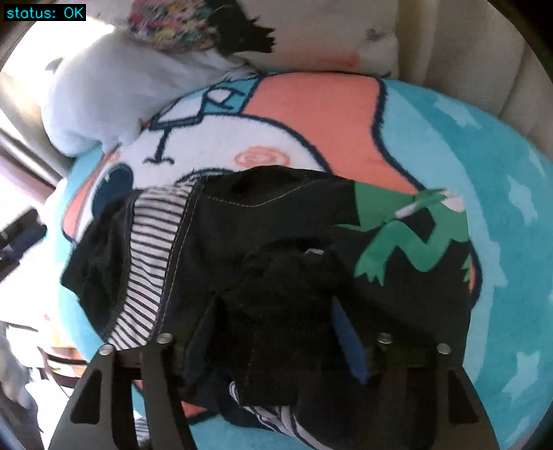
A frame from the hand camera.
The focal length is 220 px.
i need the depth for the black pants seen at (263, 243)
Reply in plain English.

11.2cm or so.

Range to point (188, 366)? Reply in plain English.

About 5.6cm.

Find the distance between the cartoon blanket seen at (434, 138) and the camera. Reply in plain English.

Its depth is about 13.2cm.

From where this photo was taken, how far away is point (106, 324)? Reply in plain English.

Depth: 10.8cm.

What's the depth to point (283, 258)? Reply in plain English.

I'd estimate 10.3cm.

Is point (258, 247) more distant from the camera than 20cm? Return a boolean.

False

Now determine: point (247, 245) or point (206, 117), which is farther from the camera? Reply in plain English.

That's point (206, 117).

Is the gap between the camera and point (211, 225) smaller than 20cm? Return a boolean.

True

